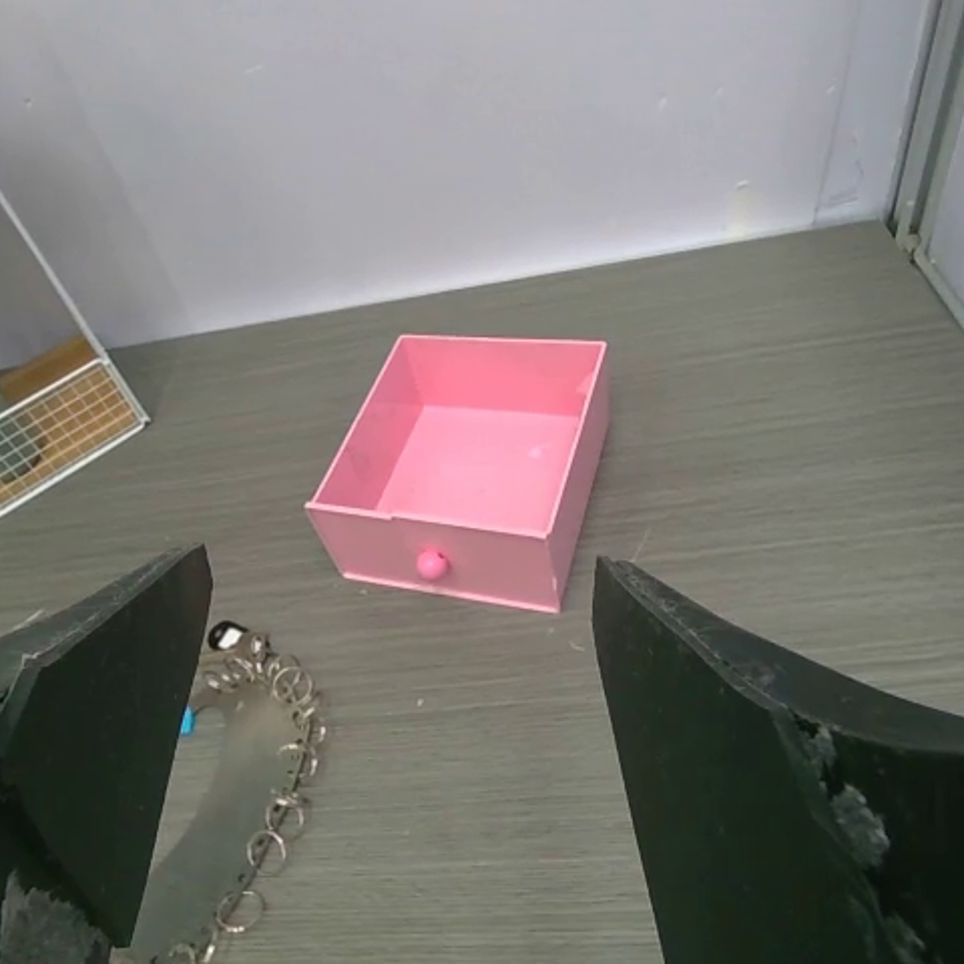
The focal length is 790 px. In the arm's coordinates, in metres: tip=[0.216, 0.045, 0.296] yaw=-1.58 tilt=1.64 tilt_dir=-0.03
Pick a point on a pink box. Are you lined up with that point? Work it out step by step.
Pink box: at (454, 493)
Where the gripper would land if it went straight down: (574, 955)
Error right in the image ≈ -0.044 m
Error up in the image ≈ 0.284 m
Image right, in the arm's axes = (cos(yaw), sin(yaw)) = (cos(-1.58), sin(-1.58)) = (-0.009, -1.000)
Image up, in the arm's axes = (-sin(yaw), cos(yaw)) = (1.000, -0.009)
Move = error right · image right + error up · image up = -0.044 · (-0.009, -1.000) + 0.284 · (1.000, -0.009) = (0.284, 0.041) m
Goal = tip + move = (0.216, 0.045) + (0.284, 0.041) = (0.500, 0.086) m
Distance to move = √(0.284² + 0.041²) = 0.287 m
Lined up (within 0.02 m)? 0.287 ≥ 0.02, so no
